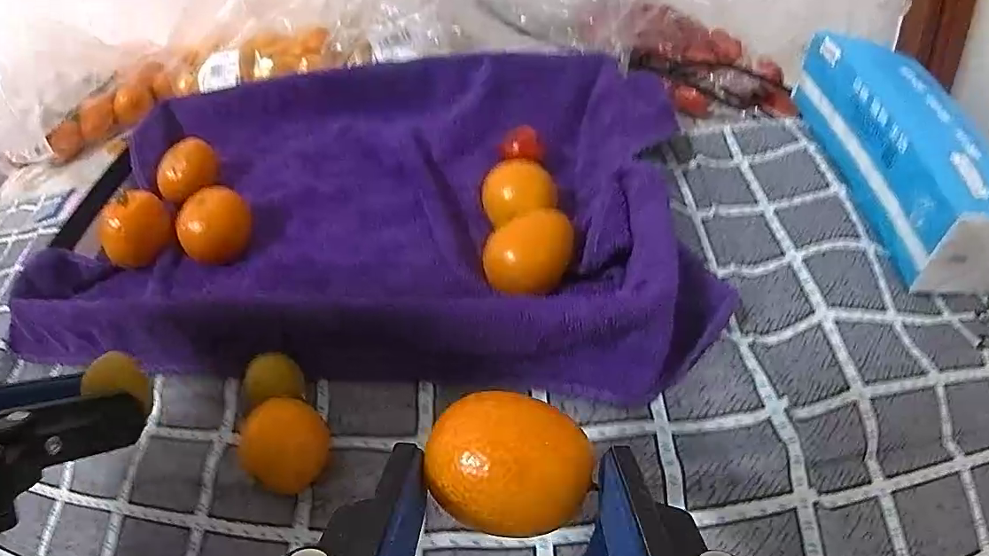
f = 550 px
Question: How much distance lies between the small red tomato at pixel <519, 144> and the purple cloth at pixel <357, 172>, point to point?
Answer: 9.2cm

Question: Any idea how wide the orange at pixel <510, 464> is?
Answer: 3.5cm

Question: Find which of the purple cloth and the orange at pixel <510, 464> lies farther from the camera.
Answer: the purple cloth

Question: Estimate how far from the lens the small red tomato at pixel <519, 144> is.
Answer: 26.1cm

